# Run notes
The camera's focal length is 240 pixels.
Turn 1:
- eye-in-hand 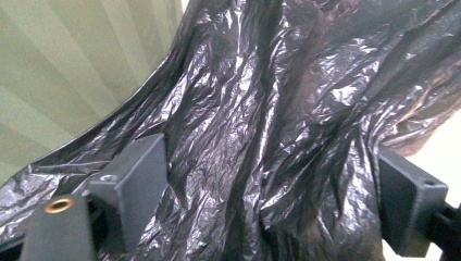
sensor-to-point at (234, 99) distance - 11.0cm
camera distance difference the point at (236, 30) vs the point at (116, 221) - 6.3cm
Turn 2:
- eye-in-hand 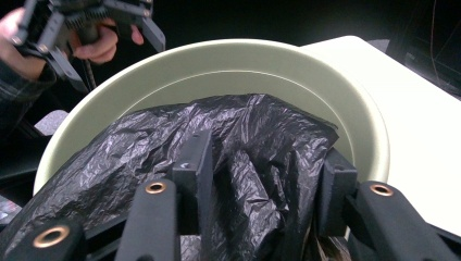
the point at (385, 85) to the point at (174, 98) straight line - 42.2cm
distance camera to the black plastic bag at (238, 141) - 11.6cm
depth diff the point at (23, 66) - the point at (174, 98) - 6.5cm
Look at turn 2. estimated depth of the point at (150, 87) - 23.2cm
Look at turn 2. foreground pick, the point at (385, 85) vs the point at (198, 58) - The point at (198, 58)
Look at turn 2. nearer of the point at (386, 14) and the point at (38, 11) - The point at (38, 11)
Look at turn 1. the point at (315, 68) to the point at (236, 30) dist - 5.0cm
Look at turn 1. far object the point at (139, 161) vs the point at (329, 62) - The point at (329, 62)
